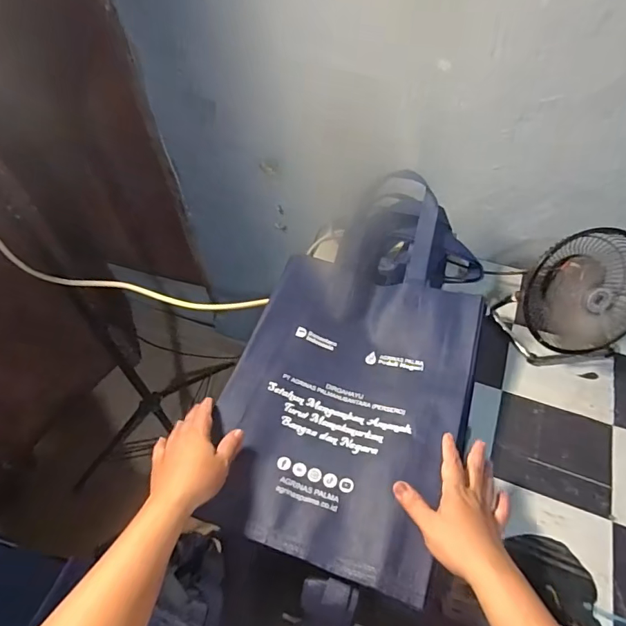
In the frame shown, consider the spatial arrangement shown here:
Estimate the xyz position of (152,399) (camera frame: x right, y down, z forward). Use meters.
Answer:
(-0.407, 0.220, 1.148)

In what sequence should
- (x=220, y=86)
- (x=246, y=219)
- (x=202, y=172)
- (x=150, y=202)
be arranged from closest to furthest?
(x=220, y=86) → (x=202, y=172) → (x=246, y=219) → (x=150, y=202)

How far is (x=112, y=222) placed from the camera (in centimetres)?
175.1

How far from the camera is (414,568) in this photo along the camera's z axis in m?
0.448

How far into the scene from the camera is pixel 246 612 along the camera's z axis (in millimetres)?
525

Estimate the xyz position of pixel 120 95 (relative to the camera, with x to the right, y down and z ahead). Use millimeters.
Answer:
(-670, -758, 1570)

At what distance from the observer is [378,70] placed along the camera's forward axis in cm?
71.4

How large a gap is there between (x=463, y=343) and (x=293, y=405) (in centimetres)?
24.2

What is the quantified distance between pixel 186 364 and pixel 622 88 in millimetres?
1533

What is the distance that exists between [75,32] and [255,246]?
83.7 centimetres

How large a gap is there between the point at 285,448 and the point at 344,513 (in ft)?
0.341

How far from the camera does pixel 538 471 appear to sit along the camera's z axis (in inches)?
22.36

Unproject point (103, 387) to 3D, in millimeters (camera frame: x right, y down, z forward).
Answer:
(-730, 260, 1585)

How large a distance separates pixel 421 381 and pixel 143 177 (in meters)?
1.521

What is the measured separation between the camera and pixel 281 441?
56.1cm

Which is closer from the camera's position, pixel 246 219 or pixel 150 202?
pixel 246 219

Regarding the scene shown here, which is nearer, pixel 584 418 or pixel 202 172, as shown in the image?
pixel 584 418

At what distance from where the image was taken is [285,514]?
1.657ft

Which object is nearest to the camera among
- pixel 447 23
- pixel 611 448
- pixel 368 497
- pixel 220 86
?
pixel 368 497

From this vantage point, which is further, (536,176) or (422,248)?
(536,176)

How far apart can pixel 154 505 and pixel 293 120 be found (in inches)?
28.77

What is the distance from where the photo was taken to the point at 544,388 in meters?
0.632

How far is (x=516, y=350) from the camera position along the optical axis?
0.673 metres
